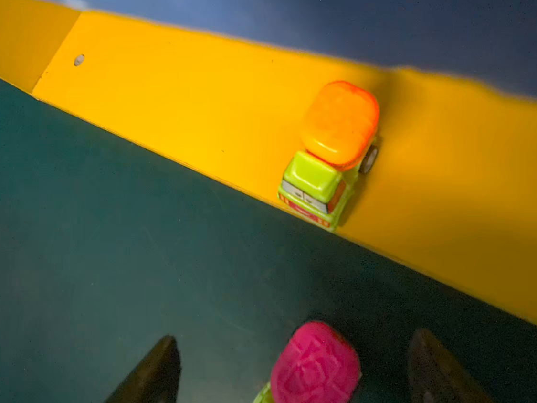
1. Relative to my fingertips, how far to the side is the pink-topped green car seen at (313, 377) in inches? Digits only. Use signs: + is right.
0.4
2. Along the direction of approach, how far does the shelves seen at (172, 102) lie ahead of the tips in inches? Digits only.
5.3
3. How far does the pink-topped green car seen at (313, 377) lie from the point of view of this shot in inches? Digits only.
4.1
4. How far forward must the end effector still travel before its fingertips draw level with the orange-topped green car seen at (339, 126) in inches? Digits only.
2.1
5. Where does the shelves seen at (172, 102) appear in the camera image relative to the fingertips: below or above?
above
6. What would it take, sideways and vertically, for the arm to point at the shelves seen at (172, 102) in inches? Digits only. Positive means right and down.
[-2.8, -1.4]
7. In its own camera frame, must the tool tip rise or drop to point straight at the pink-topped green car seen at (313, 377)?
down
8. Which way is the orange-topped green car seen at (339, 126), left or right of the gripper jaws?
right
